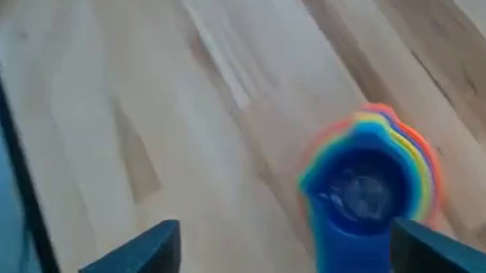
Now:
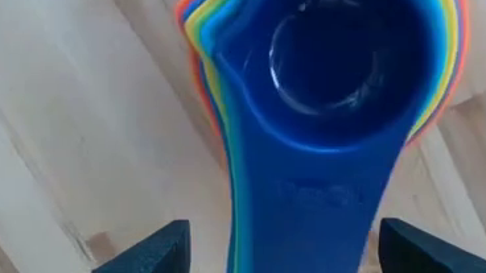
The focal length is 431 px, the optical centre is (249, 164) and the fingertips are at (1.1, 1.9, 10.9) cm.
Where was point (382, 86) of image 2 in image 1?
[390, 207]
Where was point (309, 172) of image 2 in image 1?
[355, 249]
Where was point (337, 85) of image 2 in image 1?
[368, 207]
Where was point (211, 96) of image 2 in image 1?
[307, 214]
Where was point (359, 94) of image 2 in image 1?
[380, 211]
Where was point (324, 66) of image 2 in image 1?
[363, 197]
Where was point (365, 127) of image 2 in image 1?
[382, 227]
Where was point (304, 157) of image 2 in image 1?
[353, 241]
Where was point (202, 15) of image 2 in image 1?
[304, 175]
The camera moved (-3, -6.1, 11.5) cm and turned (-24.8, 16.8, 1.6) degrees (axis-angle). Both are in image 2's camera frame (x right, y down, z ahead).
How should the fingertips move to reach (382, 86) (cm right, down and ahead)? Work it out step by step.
Same point in image 1: (390, 207)
Lens distortion: small
Without the rotation = (390, 207) rotated by (24.8, -16.8, -1.6) degrees = (259, 14)
Disparity in x = 259 - 382 = -123 px
Pixels from centre = 259 - 249 = 10 px
Depth = (focal length × move right - pixels from centre × move ahead) / disparity = (431 × (-3) - 10 × 11.5) / (-123) = (-1293 - 115) / (-123) = -1408 / (-123) = 11.4 cm
Right of the camera = (x - centre x) × depth / focal length = (382 - 249) × 11.4 / 431 = 3.5 cm
Down from the camera = (y - centre y) × depth / focal length = (86 - 164) × 11.4 / 431 = -2.1 cm
Offset = (right, down, depth) - fingertips = (3.5, -2.1, 11.4) - (1.1, 1.9, 10.9) = (2.4, -4.0, 0.5) cm
Would the fingertips close on that exact spot? no
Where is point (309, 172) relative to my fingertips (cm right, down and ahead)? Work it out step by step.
Same point in image 1: (355, 249)
Lens distortion: small
Without the rotation = (355, 249) rotated by (24.8, -16.8, -1.6) degrees = (225, 57)
Disparity in y = 57 - 172 = -115 px
Pixels from centre = 57 - 164 = -107 px
Depth = (focal length × move down - pixels from centre × move ahead) / disparity = (431 × (-6.1) - (-107) × 11.5) / (-115) = (-2629.1 - (-1230.5)) / (-115) = -1398.6 / (-115) = 12.2 cm
Right of the camera = (x - centre x) × depth / focal length = (309 - 249) × 12.2 / 431 = 1.7 cm
Down from the camera = (y - centre y) × depth / focal length = (172 - 164) × 12.2 / 431 = 0.2 cm
Offset = (right, down, depth) - fingertips = (1.7, 0.2, 12.2) - (1.1, 1.9, 10.9) = (0.6, -1.7, 1.3) cm
Would the fingertips close on that exact spot? no
